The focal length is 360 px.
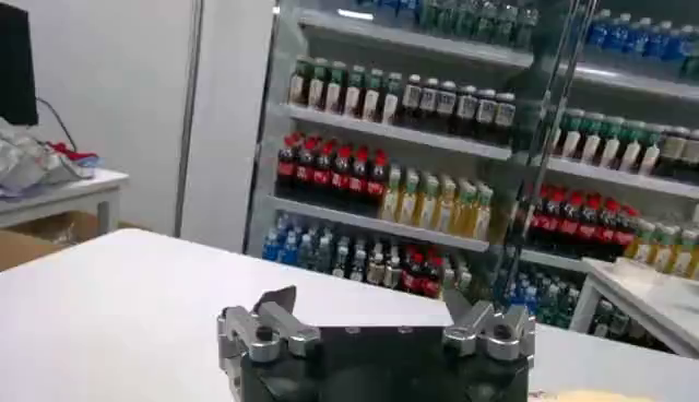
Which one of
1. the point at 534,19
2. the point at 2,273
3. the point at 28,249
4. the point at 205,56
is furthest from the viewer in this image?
the point at 205,56

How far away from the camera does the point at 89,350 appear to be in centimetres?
38.0

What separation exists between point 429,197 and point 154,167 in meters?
1.595

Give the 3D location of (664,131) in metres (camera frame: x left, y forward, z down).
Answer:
(-1.159, 1.320, -0.273)

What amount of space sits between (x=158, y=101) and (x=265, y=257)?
3.956 feet

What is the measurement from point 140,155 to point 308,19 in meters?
1.342

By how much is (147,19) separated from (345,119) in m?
1.412

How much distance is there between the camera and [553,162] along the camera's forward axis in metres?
1.292

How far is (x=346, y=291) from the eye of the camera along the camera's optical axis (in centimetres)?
63.2

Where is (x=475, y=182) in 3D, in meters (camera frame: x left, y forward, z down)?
(-0.518, 1.491, -0.094)

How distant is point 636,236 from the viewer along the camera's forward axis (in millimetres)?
1359

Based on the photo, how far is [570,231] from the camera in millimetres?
1366

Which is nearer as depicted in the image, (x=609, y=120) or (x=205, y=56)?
(x=609, y=120)

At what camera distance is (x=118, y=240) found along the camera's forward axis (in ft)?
2.101

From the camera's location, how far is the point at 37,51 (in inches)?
79.42

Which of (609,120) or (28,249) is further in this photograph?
(28,249)

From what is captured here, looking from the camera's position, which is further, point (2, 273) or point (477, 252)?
point (477, 252)

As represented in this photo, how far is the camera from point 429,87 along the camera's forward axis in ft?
4.443

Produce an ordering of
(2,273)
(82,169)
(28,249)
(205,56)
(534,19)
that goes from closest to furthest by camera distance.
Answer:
(2,273) < (82,169) < (534,19) < (28,249) < (205,56)

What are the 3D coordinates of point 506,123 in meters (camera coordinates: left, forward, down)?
(-0.585, 1.349, -0.307)

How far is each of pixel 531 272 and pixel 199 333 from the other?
1.470 meters

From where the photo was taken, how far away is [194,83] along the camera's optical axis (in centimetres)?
195.2

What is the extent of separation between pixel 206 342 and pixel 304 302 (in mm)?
170
